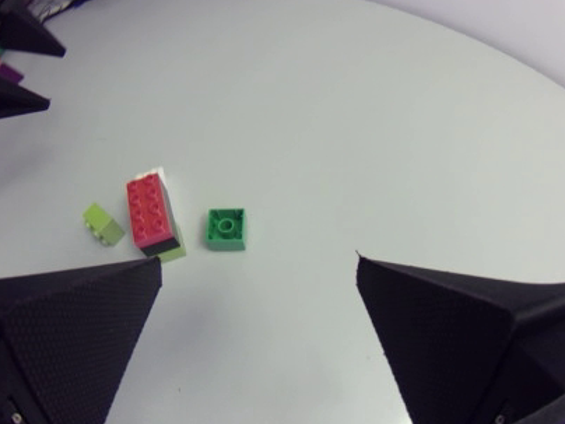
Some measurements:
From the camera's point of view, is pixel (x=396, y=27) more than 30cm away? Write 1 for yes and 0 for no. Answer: 1
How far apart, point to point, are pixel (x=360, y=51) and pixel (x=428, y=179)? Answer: 24.3cm
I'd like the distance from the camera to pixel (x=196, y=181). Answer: 31.5cm
